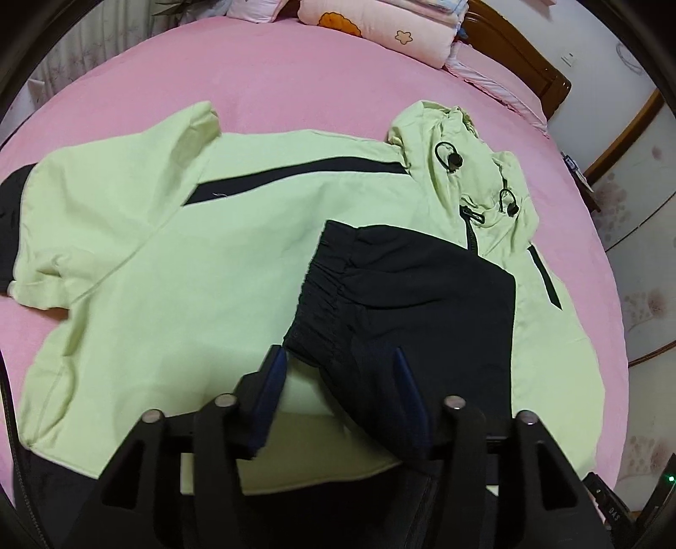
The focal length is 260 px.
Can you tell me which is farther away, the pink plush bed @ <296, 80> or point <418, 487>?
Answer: the pink plush bed @ <296, 80>
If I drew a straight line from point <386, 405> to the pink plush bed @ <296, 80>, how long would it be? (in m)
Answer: 0.448 m
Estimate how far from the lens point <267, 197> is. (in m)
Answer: 0.180 m
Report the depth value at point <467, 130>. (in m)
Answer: 0.305 m
